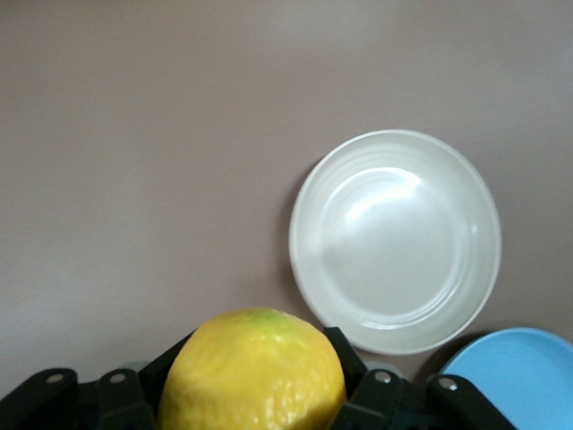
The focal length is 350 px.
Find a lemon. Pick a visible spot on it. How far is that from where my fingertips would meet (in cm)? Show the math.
Where the fingertips would meet: pixel (267, 350), depth ≈ 16.4 cm
Lemon: pixel (255, 376), depth ≈ 9.5 cm
Ahead = object depth - fingertip depth = 9.5 - 16.4 = -6.9 cm
Right of the fingertips ≈ 0.1 cm
Down from the fingertips ≈ -1.9 cm
Straight-line distance = √(ahead² + right² + down²) = √((-6.9)² + 0.1² + (-1.9)²) = 7.2 cm
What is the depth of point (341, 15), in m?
0.341
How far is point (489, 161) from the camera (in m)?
0.354
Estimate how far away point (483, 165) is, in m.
0.352
